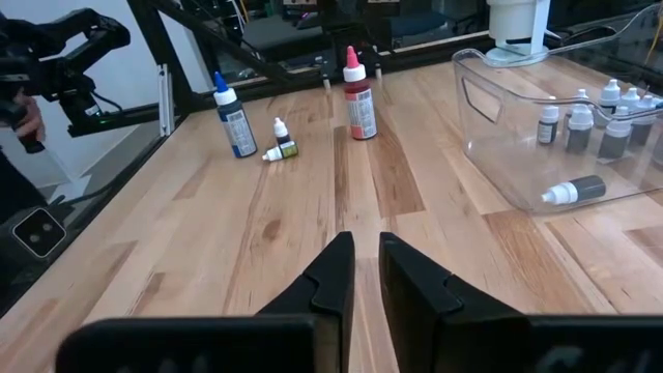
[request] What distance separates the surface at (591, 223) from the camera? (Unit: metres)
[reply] ~0.266 metres
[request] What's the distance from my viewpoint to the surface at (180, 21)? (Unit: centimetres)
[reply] ~64.2 centimetres
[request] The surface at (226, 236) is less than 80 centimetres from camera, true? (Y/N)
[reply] Y
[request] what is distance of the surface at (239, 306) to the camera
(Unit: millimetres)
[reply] ~267 millimetres
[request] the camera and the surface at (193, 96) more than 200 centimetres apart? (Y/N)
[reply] N
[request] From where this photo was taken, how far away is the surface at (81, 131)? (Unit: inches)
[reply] ~30.7 inches
